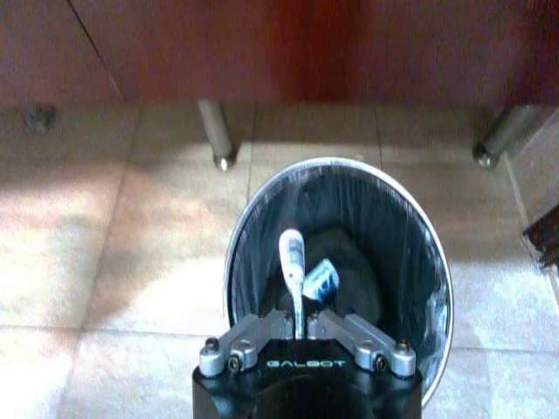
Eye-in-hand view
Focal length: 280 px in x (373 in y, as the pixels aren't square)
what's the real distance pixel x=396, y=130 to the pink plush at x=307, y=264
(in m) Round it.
This photo doesn't show any pink plush.
Determine whether pixel x=67, y=215 is positioned at a distance of less than 1 metre from the camera. (yes/no)
Yes
Estimate the real-world distance between pixel x=106, y=264 and pixel x=434, y=168. (in m) Round it.
~0.75 metres
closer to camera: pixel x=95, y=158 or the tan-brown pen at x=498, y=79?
I can't see the tan-brown pen here.
